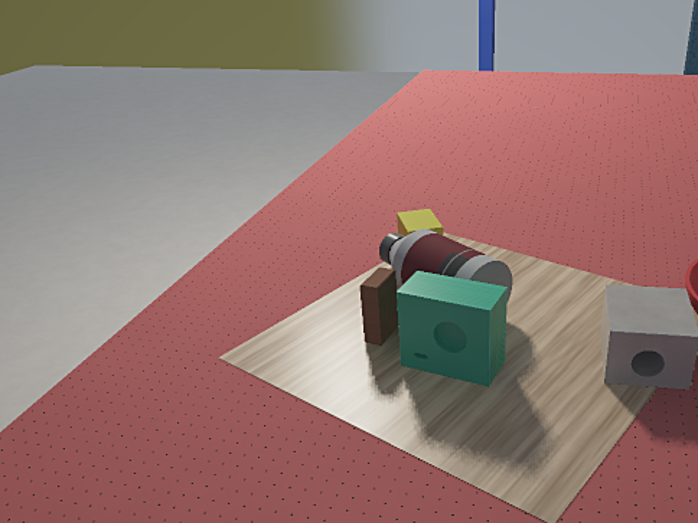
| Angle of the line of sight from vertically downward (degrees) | 64° |
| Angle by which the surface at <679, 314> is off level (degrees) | 0° |
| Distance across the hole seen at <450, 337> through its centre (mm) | 27 millimetres |
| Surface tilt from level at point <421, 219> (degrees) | 0° |
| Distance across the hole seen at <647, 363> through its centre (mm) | 23 millimetres |
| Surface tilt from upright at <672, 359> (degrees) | 1° |
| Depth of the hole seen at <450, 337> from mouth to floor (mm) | 8 millimetres |
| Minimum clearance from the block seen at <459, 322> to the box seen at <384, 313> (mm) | 27 millimetres |
